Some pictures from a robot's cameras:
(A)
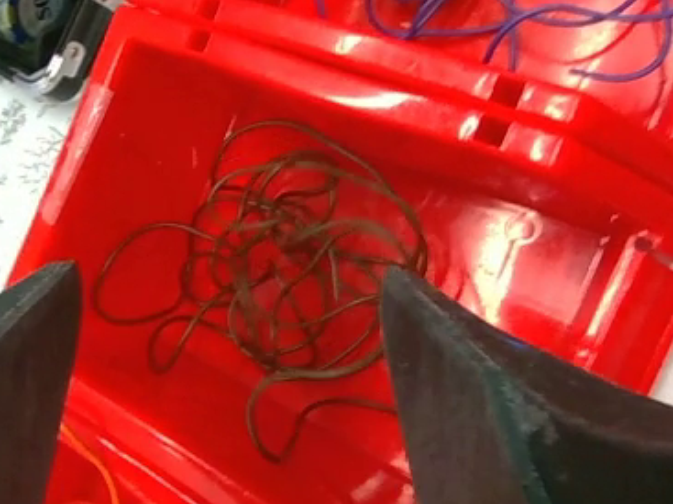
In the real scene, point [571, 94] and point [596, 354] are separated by 3 inches, point to point.
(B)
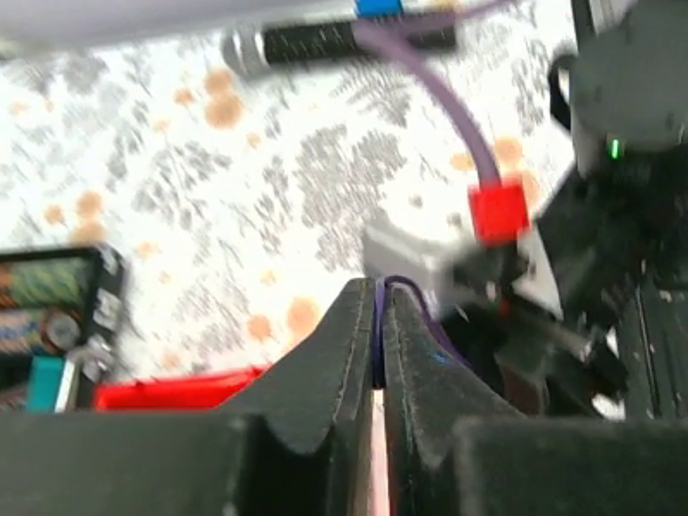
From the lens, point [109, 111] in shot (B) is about 28 inches away.
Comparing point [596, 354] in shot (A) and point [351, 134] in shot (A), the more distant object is point [351, 134] in shot (A).
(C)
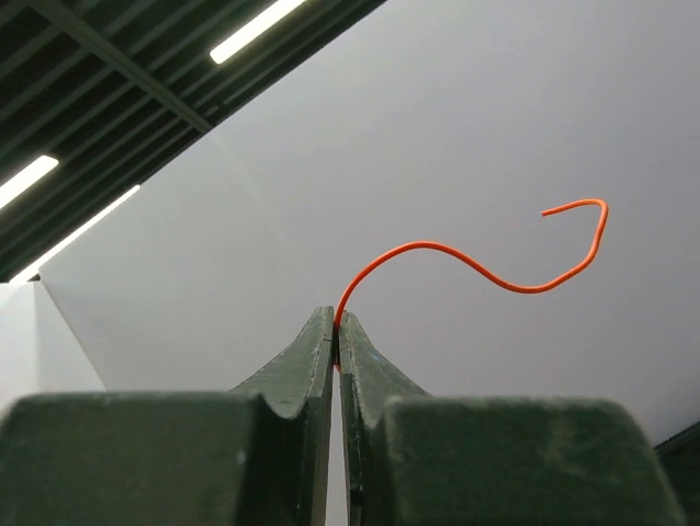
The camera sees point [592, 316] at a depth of 23 inches.
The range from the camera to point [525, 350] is 24 inches.
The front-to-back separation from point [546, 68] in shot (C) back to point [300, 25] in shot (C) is 68 inches.
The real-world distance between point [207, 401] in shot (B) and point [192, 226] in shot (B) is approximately 8 inches.
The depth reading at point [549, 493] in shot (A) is 3 inches.
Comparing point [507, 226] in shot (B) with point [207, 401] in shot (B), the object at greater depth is point [207, 401] in shot (B).
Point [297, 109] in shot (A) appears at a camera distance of 9 inches.
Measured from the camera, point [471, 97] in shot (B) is 24 inches away.
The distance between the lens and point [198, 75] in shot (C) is 85 inches.
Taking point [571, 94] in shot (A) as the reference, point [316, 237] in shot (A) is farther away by 4 inches.
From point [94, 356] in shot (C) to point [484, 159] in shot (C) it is 27 inches.
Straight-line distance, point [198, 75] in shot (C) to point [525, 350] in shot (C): 84 inches.
